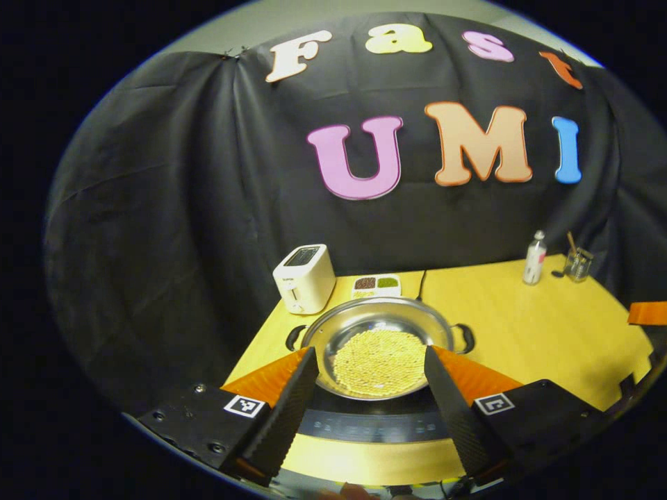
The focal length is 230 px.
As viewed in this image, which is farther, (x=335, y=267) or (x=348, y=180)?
(x=335, y=267)

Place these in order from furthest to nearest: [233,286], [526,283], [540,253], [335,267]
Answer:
[335,267], [233,286], [526,283], [540,253]

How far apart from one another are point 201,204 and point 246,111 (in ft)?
1.382

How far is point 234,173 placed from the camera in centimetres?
69.5

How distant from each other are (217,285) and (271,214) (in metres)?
0.338

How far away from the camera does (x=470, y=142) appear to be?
0.475m

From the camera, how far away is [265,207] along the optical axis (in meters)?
0.768

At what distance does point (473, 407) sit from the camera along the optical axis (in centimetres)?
5.3

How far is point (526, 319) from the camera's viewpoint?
369mm

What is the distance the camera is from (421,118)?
0.493 m

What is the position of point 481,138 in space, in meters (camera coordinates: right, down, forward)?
(0.407, -0.375, 0.455)

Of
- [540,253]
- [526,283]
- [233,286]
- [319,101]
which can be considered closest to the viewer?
[540,253]

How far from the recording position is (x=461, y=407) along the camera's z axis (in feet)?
0.186

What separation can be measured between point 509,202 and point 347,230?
0.558 metres

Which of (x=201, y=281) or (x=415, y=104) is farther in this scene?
(x=201, y=281)

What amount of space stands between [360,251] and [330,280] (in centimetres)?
15.5

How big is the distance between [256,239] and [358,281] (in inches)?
16.39

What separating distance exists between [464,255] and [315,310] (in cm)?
53.0

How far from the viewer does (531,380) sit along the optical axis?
218mm

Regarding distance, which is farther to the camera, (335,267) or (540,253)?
(335,267)

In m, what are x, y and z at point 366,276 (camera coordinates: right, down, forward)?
(0.113, 0.103, 0.757)

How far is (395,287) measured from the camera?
2.129ft

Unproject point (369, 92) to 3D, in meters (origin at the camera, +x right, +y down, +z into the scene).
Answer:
(0.079, -0.533, 0.498)
